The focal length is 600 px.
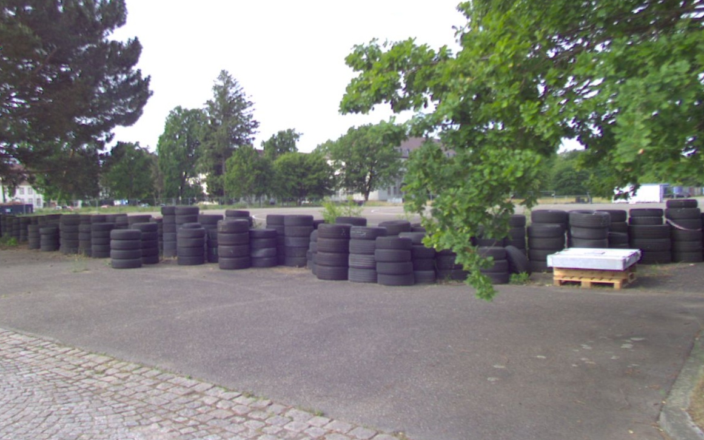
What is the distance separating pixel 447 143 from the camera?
186 inches

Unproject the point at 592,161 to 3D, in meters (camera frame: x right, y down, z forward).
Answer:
(2.44, -0.59, 6.57)

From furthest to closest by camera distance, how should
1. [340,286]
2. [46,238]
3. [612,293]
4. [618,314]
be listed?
[46,238] → [340,286] → [612,293] → [618,314]

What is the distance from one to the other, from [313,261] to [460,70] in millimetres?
7560

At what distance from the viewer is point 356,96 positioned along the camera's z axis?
633 cm

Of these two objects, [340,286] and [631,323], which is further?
[340,286]

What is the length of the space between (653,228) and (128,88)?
60.5 ft

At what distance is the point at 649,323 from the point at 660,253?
5.83 meters

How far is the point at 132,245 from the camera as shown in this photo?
12.7m

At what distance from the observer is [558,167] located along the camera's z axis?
4.34 metres

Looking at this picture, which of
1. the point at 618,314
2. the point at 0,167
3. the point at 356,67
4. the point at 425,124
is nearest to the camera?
the point at 425,124

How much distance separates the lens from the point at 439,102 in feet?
18.7

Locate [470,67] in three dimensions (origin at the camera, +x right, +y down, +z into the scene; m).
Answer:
(0.93, -1.19, 4.99)

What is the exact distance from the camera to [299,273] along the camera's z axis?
12863 mm

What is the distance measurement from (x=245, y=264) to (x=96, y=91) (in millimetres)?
11493

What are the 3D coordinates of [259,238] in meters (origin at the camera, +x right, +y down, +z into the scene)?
(-1.97, 0.39, 12.73)

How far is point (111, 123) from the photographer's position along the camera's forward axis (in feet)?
68.5

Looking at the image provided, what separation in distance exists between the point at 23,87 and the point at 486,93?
60.2 ft

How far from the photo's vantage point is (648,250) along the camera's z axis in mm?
12807

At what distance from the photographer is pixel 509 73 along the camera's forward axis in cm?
469

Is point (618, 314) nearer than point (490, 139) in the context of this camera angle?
No

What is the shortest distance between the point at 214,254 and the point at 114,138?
9.31 metres

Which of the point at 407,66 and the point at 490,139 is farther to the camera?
the point at 407,66
